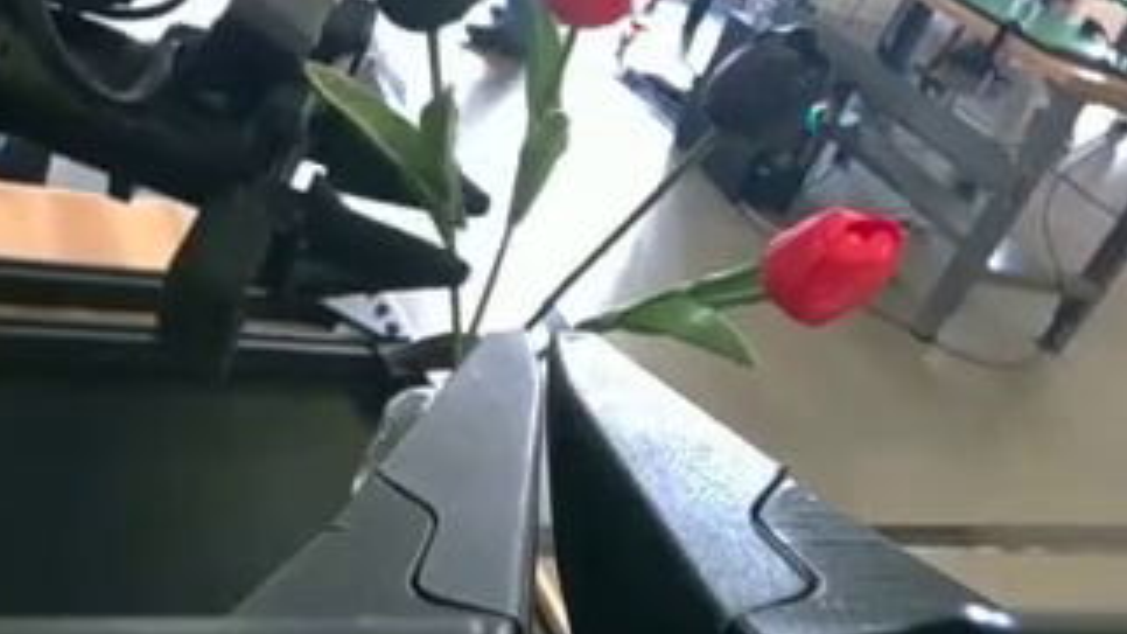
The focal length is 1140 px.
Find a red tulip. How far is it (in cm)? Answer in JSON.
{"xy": [831, 257], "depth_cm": 37.4}
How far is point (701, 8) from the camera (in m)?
4.78
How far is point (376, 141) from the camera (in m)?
0.47
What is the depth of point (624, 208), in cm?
331.4
